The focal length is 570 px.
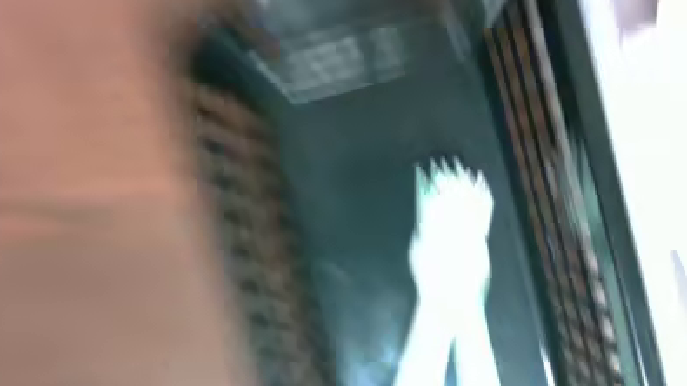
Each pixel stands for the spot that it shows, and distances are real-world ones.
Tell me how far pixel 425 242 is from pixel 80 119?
18.4cm

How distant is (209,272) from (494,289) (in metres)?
0.141

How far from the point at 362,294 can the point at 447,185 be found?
67 mm

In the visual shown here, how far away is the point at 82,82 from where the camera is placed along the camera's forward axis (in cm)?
28.8

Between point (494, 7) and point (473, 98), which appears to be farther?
point (473, 98)

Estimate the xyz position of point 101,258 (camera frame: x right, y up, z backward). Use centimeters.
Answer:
(-12.4, -3.3, -28.6)

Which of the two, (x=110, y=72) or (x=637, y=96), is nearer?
(x=637, y=96)

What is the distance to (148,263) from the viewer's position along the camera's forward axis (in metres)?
0.285

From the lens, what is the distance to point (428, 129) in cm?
27.3

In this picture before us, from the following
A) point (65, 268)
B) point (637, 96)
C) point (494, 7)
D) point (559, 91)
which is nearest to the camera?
point (559, 91)

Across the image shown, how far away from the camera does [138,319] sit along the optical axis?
28.5cm

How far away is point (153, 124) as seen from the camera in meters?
0.286

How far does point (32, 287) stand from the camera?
0.944 ft

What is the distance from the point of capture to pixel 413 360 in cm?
27.1

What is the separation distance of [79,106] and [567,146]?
0.232 metres

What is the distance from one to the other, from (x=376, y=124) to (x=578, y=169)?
10.0 centimetres

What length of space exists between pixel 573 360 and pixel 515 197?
3.12 inches

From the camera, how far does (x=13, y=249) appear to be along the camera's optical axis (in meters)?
0.288

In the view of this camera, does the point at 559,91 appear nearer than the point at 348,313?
Yes

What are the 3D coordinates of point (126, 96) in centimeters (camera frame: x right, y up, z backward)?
(-10.9, 4.8, -28.7)

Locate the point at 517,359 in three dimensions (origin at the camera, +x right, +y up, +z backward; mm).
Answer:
(84, -80, -268)

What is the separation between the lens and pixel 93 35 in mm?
288

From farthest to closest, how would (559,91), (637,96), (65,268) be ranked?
(65,268)
(637,96)
(559,91)
